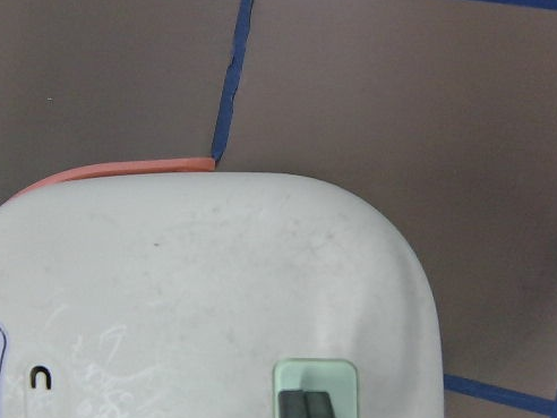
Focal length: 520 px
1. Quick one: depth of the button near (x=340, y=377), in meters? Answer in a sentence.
I'd say 0.156 m.
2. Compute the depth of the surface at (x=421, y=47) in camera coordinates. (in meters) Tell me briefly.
Somewhere near 0.333 m.
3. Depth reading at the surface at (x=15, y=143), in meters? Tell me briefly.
Roughly 0.390 m from the viewpoint.
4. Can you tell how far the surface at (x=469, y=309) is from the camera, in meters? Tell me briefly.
0.327 m or so.
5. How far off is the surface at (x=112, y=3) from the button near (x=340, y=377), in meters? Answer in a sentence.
That's roughly 0.324 m.
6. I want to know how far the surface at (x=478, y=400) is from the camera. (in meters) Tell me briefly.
0.325 m.
